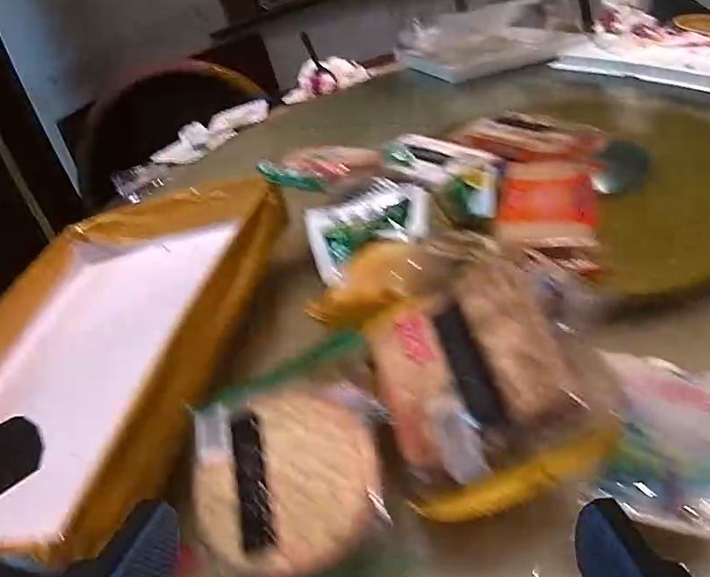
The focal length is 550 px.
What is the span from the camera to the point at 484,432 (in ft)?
0.570

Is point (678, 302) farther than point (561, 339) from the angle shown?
Yes

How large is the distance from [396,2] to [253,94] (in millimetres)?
531

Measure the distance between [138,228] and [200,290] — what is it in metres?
0.208

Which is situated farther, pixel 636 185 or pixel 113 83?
pixel 113 83

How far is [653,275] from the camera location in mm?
275

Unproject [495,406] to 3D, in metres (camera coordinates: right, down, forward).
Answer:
(0.048, 0.039, 0.176)

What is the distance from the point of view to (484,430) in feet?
0.571

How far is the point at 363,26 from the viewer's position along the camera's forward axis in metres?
1.562

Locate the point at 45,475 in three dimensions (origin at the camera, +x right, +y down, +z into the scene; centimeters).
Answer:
(-17.7, 10.0, 25.8)

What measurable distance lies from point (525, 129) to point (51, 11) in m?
1.755

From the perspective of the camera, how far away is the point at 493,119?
0.444 m

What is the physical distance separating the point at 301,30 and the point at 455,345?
161.4 centimetres

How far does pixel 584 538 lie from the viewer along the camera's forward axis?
10.1cm

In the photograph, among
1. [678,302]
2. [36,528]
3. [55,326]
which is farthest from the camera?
[55,326]

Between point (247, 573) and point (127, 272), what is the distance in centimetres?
32.8

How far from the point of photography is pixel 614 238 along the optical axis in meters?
0.312

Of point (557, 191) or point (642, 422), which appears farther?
point (557, 191)

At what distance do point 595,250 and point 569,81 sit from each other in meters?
0.416

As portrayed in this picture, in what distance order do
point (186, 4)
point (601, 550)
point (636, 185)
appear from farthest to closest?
point (186, 4) → point (636, 185) → point (601, 550)

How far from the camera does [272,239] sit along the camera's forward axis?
37.5cm

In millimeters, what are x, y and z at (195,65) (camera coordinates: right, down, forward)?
(-501, -717, 1576)

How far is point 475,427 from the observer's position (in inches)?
6.96
